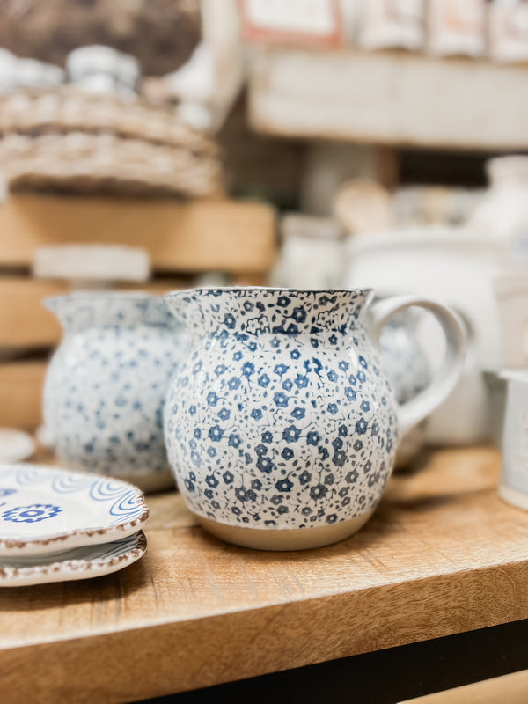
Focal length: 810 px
Q: How far does the camera sit from the blue floral stoneware pitcher seen at 289,412? No need to be exact.
A: 0.46 meters
Q: Which is nearest the camera out of the pitcher rim seen at 262,288 and the pitcher handle seen at 450,359?
A: the pitcher rim
Q: Give me the depth of the unglazed base of pitcher seen at 285,533. No need to be exact.
A: 0.47 meters
